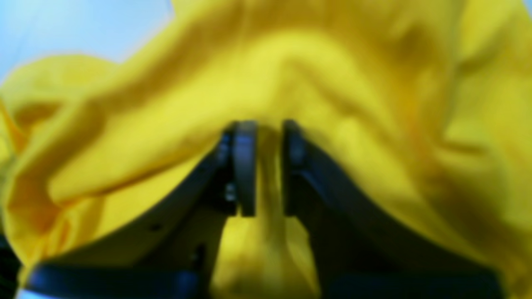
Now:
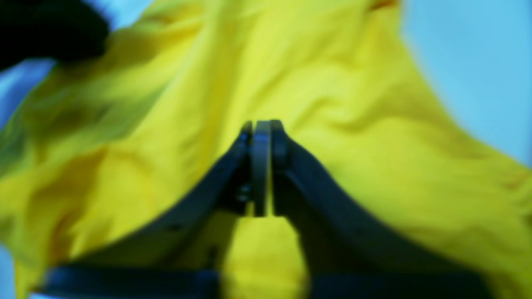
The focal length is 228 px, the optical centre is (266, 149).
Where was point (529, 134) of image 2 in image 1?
out of view
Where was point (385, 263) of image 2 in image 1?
on the gripper
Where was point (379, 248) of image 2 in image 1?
on the gripper
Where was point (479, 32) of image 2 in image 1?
out of view
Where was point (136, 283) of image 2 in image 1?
on the gripper
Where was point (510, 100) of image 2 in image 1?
out of view
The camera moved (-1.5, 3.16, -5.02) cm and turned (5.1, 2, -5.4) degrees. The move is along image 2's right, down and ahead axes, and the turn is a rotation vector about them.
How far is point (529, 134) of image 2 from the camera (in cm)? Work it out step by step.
Same point in image 1: out of view, so can't triangulate
Estimated depth ≈ 18.2 cm
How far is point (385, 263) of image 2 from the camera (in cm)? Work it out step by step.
Same point in image 1: it moves with the camera, so can't triangulate
Estimated depth ≈ 4.6 cm
